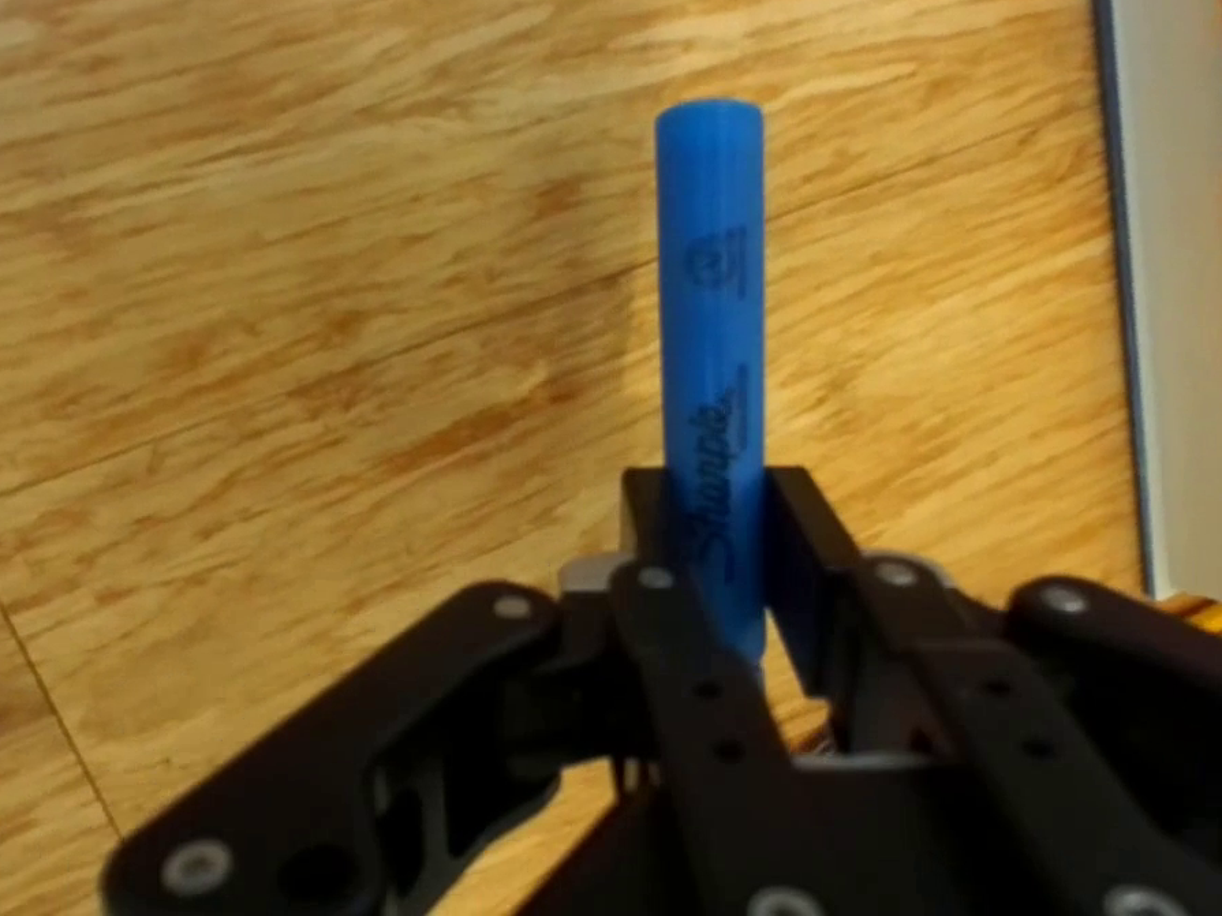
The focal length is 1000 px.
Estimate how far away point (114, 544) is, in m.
0.19
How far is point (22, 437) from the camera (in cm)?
17.9
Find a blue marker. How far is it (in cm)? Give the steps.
Position in the image: (707, 129)
Endpoints: (663, 383), (764, 382)
Size in the image = sqrt((764 - 663)^2 + (383 - 382)^2) = 101 px
Actual size ≈ 1.6 cm
Depth = focal length * actual size / size in the image = 1000 * 1.6 / 101 = 15.8 cm
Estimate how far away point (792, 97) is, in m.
0.21
